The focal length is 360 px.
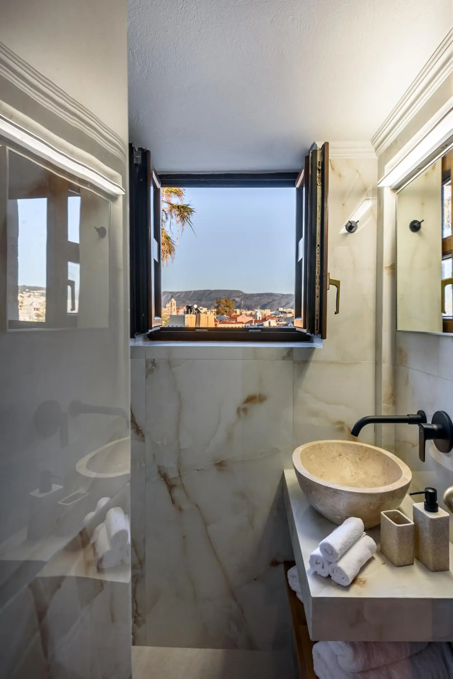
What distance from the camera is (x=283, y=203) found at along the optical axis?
6.62ft

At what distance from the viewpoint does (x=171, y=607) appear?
177cm

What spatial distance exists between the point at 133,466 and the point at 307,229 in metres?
1.42

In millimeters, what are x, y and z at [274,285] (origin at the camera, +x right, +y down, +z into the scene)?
(269, -300, 2016)

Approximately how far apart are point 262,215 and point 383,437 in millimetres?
1313

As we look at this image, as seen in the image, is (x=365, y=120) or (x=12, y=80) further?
(x=365, y=120)

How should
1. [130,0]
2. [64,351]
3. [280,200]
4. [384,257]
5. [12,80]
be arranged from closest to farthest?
[12,80]
[64,351]
[130,0]
[384,257]
[280,200]

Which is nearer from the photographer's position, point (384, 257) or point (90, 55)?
point (90, 55)

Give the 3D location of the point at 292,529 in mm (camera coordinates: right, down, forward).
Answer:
(265, 762, 1447)

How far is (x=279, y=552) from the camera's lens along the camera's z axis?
175cm

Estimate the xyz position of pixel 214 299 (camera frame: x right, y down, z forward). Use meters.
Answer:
(-0.07, -0.22, 2.04)

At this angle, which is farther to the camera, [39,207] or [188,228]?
[188,228]

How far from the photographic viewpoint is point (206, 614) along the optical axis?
177cm

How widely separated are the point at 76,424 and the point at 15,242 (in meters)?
0.21

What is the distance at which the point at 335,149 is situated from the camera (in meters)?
1.74

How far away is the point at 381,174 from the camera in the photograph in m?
1.71

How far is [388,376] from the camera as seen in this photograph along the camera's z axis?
1.69 m

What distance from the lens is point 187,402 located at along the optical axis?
5.79 feet

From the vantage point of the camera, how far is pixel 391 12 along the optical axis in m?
1.02

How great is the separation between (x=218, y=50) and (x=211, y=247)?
3.13 feet

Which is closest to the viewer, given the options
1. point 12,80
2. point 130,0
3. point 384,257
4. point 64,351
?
point 12,80

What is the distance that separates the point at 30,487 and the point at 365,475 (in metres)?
1.54

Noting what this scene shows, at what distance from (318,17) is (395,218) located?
0.87 meters
